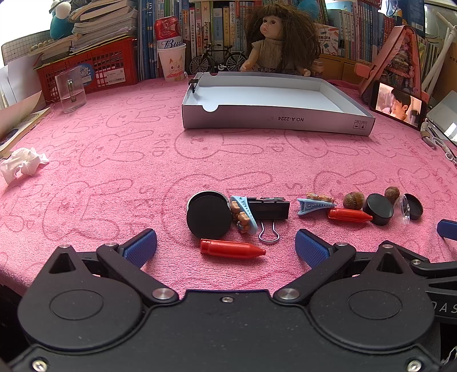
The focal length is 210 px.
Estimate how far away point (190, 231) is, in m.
0.162
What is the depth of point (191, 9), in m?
0.456
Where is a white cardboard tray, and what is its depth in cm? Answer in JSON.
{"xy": [274, 119], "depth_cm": 27.9}
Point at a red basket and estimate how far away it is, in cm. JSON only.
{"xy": [88, 69], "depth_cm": 48.5}
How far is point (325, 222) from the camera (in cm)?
16.8
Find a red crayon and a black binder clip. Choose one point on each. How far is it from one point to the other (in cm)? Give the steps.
Red crayon: pixel (232, 248), depth ≈ 14.0 cm
Black binder clip: pixel (268, 210), depth ≈ 16.5 cm
Difference across the image ≈ 3.7 cm
Depth difference = 16.5 - 14.0 = 2.5 cm
Distance = √(difference across the image² + depth difference²) = √(3.7² + 2.5²) = 4.5 cm
